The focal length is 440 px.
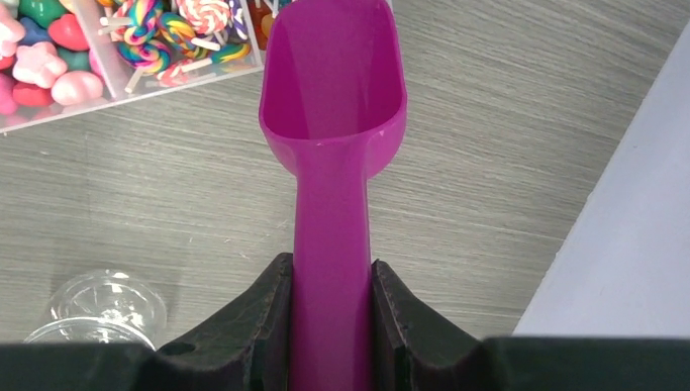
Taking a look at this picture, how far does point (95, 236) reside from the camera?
29.3cm

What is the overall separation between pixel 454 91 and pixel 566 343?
29.8cm

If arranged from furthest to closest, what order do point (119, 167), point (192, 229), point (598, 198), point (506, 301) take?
point (506, 301)
point (598, 198)
point (192, 229)
point (119, 167)

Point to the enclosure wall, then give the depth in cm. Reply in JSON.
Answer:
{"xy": [688, 213], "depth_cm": 33.5}

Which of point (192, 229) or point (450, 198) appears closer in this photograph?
point (192, 229)

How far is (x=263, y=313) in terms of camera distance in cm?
8.9

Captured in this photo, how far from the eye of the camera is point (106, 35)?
8.42 inches

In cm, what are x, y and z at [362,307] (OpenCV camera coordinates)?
(0.4, 2.9, 11.3)

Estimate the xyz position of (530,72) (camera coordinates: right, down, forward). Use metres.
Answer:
(0.136, -0.090, 0.321)

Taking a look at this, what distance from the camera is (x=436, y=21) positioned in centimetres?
28.9

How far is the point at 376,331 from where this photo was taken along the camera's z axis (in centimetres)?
10.4

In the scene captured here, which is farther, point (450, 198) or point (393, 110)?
point (450, 198)

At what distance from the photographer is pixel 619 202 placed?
384 mm

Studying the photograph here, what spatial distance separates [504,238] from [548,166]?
0.072 m

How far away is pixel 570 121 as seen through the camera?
1.143ft

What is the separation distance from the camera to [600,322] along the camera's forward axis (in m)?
0.385

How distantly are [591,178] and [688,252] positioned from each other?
0.295 ft

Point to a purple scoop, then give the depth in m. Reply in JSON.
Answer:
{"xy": [333, 101], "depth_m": 0.160}

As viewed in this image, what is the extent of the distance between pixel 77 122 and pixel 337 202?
21.3 cm
